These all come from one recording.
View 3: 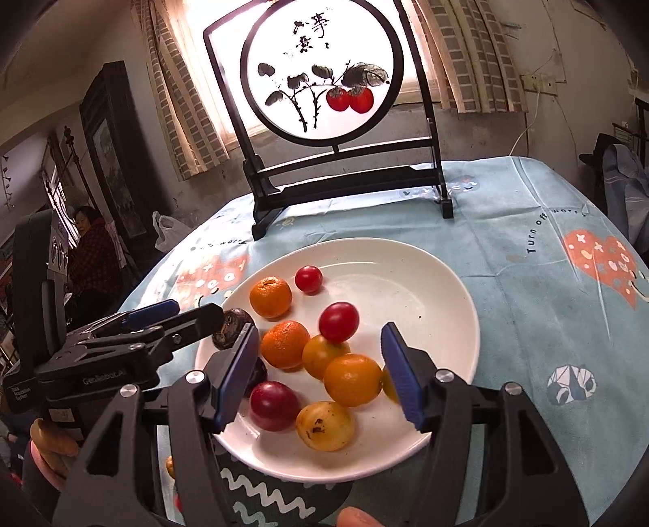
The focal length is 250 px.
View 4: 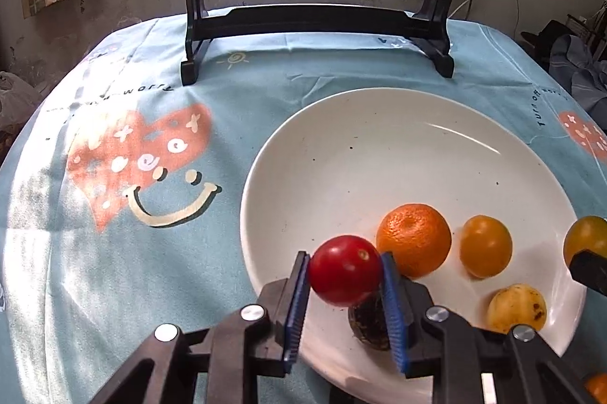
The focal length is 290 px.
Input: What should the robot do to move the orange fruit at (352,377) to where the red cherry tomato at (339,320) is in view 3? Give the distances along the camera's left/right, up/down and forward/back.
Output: left by 0.7 cm / up by 3.1 cm / forward by 2.9 cm
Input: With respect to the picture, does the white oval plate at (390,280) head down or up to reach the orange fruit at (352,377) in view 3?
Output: down
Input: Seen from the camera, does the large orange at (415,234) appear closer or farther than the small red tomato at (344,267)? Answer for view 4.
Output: farther
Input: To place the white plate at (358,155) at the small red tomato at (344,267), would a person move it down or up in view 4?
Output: down
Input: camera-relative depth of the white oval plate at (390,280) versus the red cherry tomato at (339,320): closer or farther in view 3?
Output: farther
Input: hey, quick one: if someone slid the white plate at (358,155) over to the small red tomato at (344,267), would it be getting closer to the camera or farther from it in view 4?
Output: closer
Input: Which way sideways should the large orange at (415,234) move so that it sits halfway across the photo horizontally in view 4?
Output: left
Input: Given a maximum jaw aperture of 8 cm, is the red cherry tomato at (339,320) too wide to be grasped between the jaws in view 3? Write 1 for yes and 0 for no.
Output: 0
